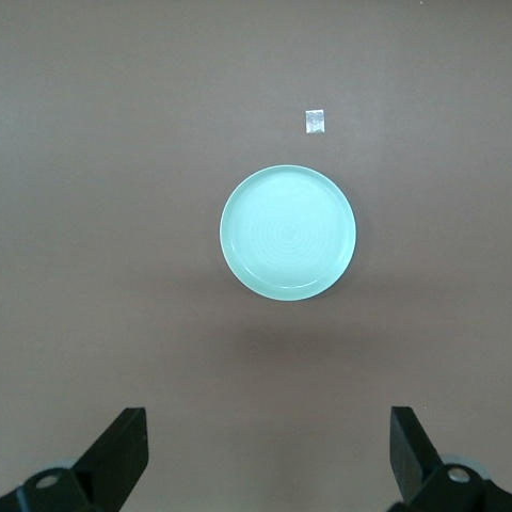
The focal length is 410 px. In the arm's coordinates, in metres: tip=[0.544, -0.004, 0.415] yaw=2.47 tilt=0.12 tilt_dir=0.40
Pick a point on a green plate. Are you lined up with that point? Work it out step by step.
Green plate: at (288, 226)
Going straight down, the gripper lands at: (305, 246)
Gap right in the image ≈ -0.022 m
Gap up in the image ≈ 0.028 m
Image right, in the arm's axes = (cos(yaw), sin(yaw)) = (cos(2.47), sin(2.47)) = (-0.783, 0.622)
Image up, in the arm's axes = (-sin(yaw), cos(yaw)) = (-0.622, -0.783)
Move = gap right · image right + gap up · image up = -0.022 · (-0.783, 0.622) + 0.028 · (-0.622, -0.783) = (0.000, -0.036) m
Goal = tip + move = (0.544, -0.004) + (0.000, -0.036) = (0.544, -0.040) m
Length of the move = √(0.000² + (-0.036)²) = 0.036 m
Lined up (within 0.02 m)? 0.036 ≥ 0.02, so no
